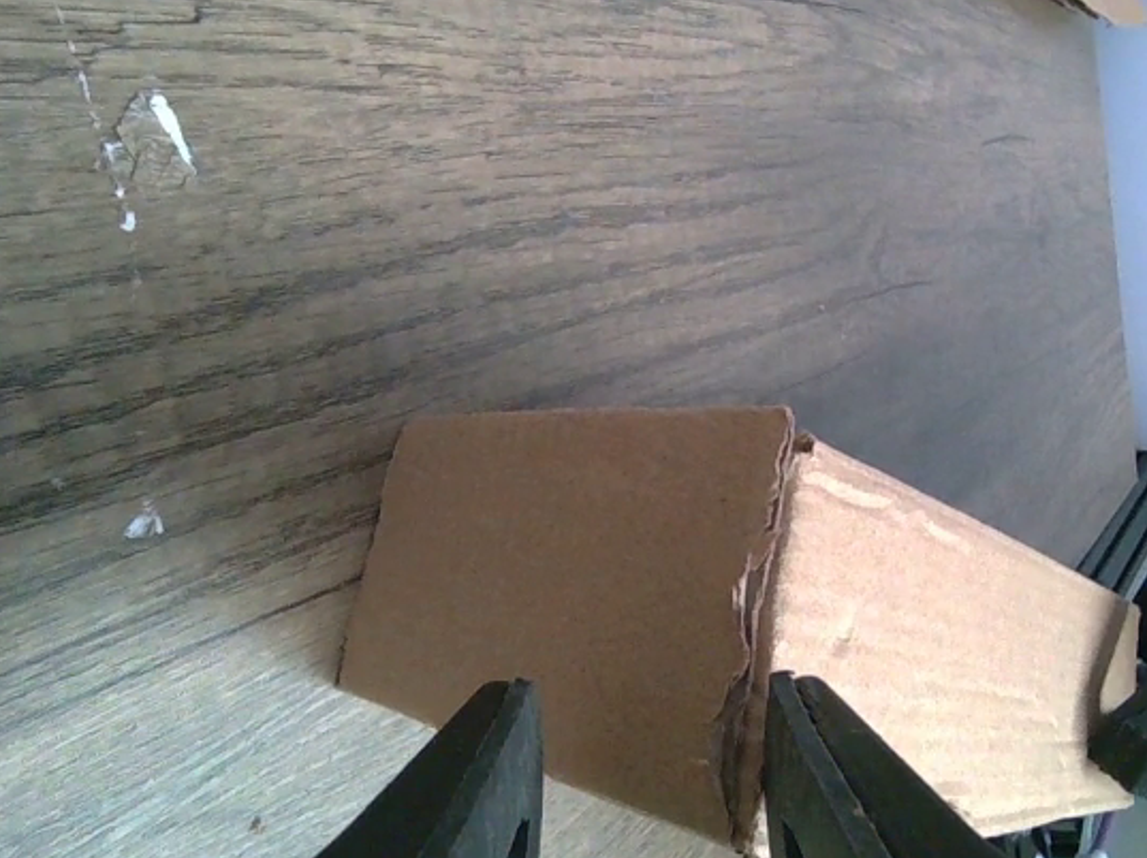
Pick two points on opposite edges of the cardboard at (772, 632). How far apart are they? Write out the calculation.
Actual span ≈ 15.0 cm
Edge pixels: (385, 484), (1083, 752)
Span in pixels = sqrt((1083 - 385)^2 + (752 - 484)^2) = 748 px
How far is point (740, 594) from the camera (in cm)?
9.9
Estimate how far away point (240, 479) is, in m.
0.141
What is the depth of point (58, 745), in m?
0.121
